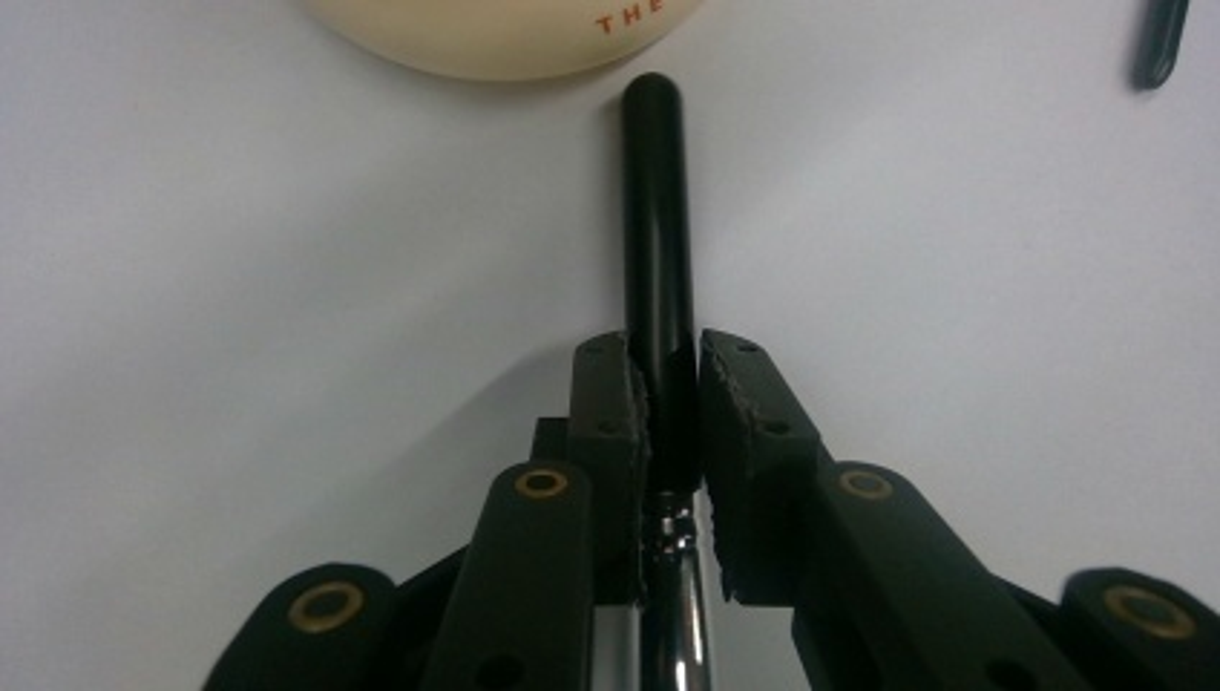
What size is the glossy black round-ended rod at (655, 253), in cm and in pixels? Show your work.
True size ≈ 6.2 cm
Opposite edges: (647, 76), (668, 490)
Apparent size = √((668 - 647)² + (490 - 76)²) = 415 px
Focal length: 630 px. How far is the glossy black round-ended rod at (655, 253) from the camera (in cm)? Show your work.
Distance from the camera = focal length × true size / apparent size = 630 × 6.2 / 415 = 9.4 cm
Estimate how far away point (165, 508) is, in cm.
10.8
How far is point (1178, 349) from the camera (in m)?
0.115
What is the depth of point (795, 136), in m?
0.121
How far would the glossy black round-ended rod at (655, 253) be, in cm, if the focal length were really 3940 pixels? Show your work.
Distance from the camera = focal length × true size / apparent size = 3940 × 6.2 / 415 = 58.9 cm
